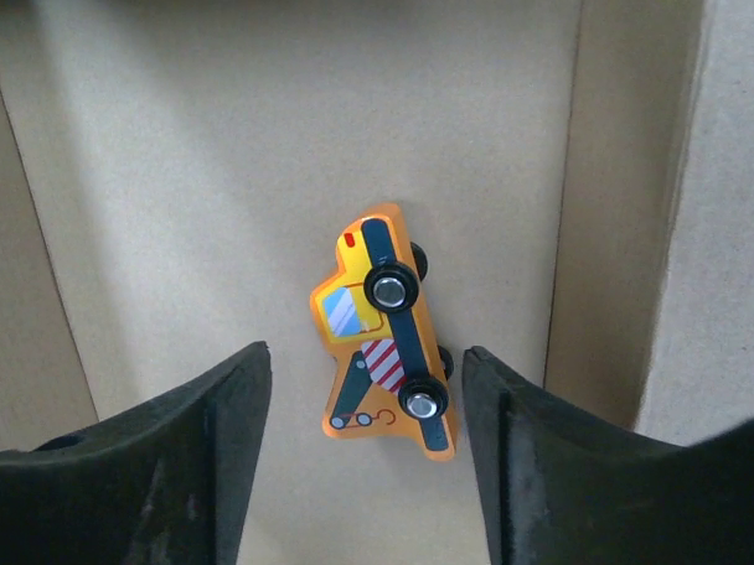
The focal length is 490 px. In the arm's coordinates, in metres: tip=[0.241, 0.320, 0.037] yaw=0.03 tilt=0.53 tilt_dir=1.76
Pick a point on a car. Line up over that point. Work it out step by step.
Car: at (370, 312)
Spot straight below the gripper: (377, 342)
Error right in the image ≈ -0.003 m
Error up in the image ≈ 0.011 m
Image right, in the arm's axes = (cos(yaw), sin(yaw)) = (cos(0.03), sin(0.03)) = (1.000, 0.030)
Image up, in the arm's axes = (-sin(yaw), cos(yaw)) = (-0.030, 1.000)
Move = error right * image right + error up * image up = -0.003 * (1.000, 0.030) + 0.011 * (-0.030, 1.000) = (-0.003, 0.011) m
Target = tip + move = (0.241, 0.320) + (-0.003, 0.011) = (0.238, 0.331) m
Distance to move = sqrt((-0.003)^2 + 0.011^2) = 0.011 m
Lined up to begin with (within 0.02 m)? 0.011 < 0.02, so yes
